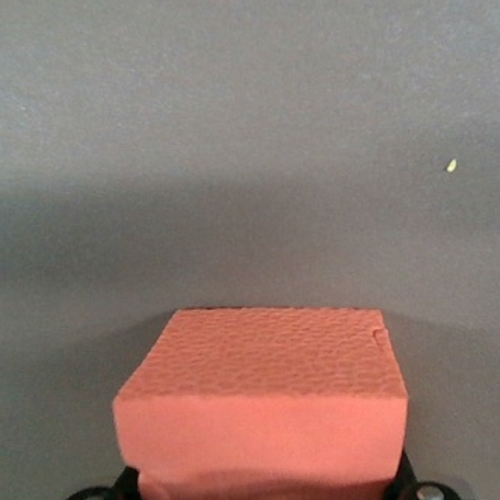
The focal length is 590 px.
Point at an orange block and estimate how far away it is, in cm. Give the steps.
Position in the image: (259, 416)
Edges: (121, 448), (401, 448)
Apparent size = 401 - 121 = 280 px
True size ~ 5.7 cm
Distance = focal length * true size / apparent size = 590 * 5.7 / 280 = 12.0 cm
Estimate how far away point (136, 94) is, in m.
0.16
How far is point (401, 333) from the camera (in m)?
0.16
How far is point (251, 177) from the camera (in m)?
0.16
